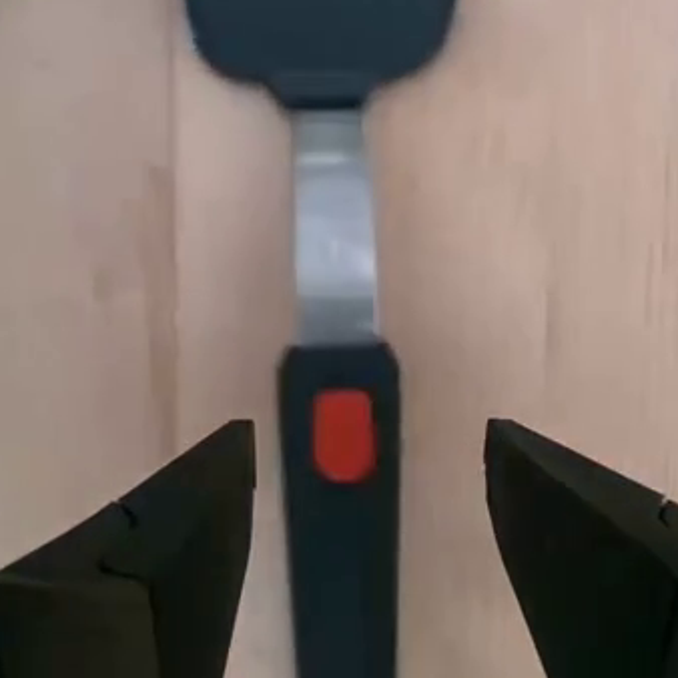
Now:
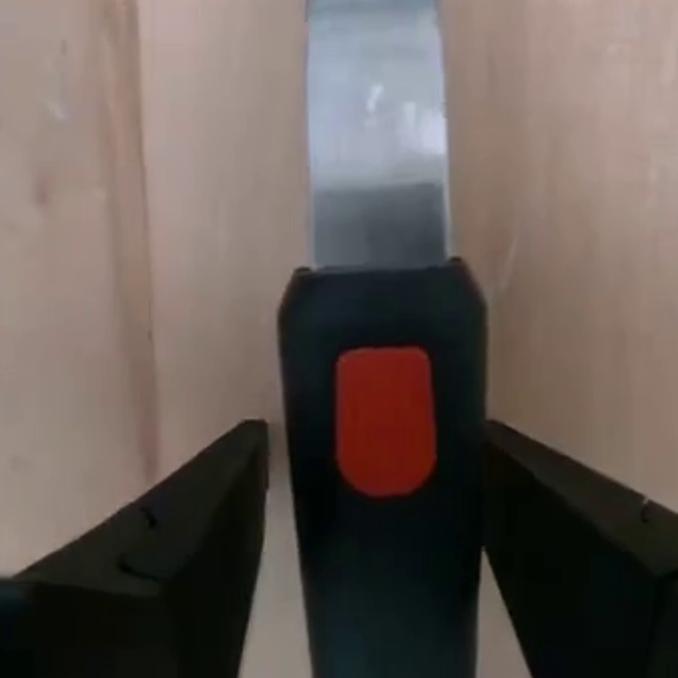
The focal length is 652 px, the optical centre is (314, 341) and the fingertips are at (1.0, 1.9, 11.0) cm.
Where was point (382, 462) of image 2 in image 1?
[341, 462]
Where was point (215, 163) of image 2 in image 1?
[226, 271]
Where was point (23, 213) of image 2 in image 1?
[86, 301]
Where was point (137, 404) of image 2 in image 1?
[162, 425]
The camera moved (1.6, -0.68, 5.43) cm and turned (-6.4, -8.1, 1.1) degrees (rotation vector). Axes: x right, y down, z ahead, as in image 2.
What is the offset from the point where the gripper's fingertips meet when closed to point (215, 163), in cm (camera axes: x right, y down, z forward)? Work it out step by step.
Match in image 1: (226, 271)
Lens distortion: small
Corrected for the turn = (226, 271) rotated by (6.4, 8.1, -1.1) degrees = (316, 198)
Shift in x = 316 − 215 = 101 px
Pixels from centre = 316 − 314 = 2 px
Depth = (focal length × move right − pixels from centre × move ahead) ÷ shift = (652 × 1.6 − 2 × 5.43) ÷ 101 = (1043.2 − 10.86) ÷ 101 = 1032.34 ÷ 101 = 10.2 cm
Right of the camera = (x − centre x) × depth ÷ focal length = (215 − 314) × 10.2 ÷ 652 = -1.5 cm
Down from the camera = (y − centre y) × depth ÷ focal length = (163 − 341) × 10.2 ÷ 652 = -2.8 cm
Offset = (right, down, depth) − fingertips = (-1.5, -2.8, 10.2) − (1.0, 1.9, 11.0) = (-2.5, -4.7, -0.8) cm
Between the fingers? no
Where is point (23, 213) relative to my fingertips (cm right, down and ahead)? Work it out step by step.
Match in image 1: (86, 301)
Lens distortion: small
Corrected for the turn = (86, 301) rotated by (6.4, 8.1, -1.1) degrees = (182, 233)
Shift in x = 182 − 23 = 159 px
Pixels from centre = 182 − 314 = -132 px
Depth = (focal length × move right − pixels from centre × move ahead) ÷ shift = (652 × 1.6 − (-132) × 5.43) ÷ 159 = (1043.2 − (-716.76)) ÷ 159 = 1759.96 ÷ 159 = 11.1 cm
Right of the camera = (x − centre x) × depth ÷ focal length = (23 − 314) × 11.1 ÷ 652 = -5.0 cm
Down from the camera = (y − centre y) × depth ÷ focal length = (213 − 341) × 11.1 ÷ 652 = -2.2 cm
Offset = (right, down, depth) − fingertips = (-5.0, -2.2, 11.1) − (1.0, 1.9, 11.0) = (-6.0, -4.1, 0.1) cm
Between the fingers? no
